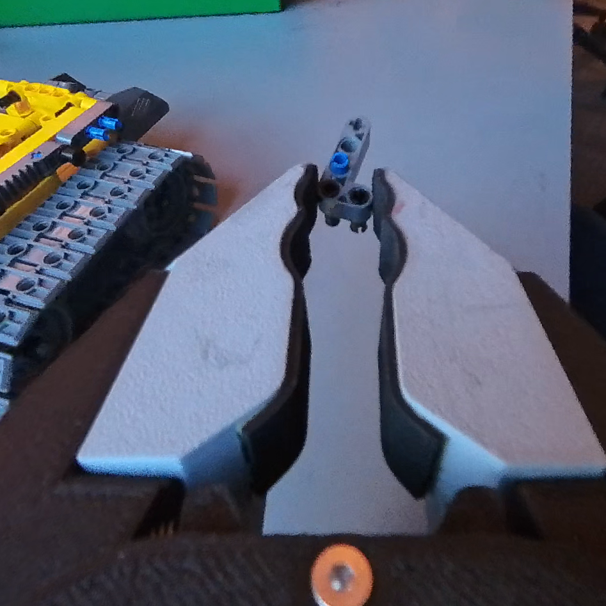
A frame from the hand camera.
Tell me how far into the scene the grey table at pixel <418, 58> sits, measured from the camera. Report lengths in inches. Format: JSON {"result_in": 13.5}
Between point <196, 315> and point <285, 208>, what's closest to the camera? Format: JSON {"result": "point <196, 315>"}
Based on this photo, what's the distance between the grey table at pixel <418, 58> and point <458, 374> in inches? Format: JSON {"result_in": 13.0}
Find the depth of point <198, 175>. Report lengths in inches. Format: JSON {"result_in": 9.4}
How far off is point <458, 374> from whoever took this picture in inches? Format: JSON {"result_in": 3.0}
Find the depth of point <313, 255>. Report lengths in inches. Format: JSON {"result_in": 9.5}
